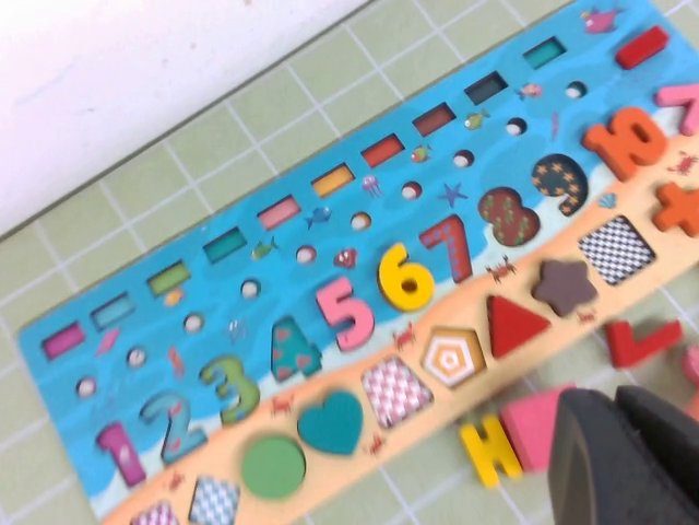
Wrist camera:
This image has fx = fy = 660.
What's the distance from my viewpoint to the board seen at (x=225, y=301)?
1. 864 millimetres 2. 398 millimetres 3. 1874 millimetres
2.
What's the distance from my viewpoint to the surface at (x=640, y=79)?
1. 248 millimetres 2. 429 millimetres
2.
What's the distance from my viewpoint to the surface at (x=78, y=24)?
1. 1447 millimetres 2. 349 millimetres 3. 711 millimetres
2.
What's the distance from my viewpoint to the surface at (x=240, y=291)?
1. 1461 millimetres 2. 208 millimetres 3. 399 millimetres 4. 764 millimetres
3.
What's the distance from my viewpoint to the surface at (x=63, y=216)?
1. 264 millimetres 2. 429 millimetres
2.
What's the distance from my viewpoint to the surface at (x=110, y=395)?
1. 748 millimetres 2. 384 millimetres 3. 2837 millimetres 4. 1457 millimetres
2.
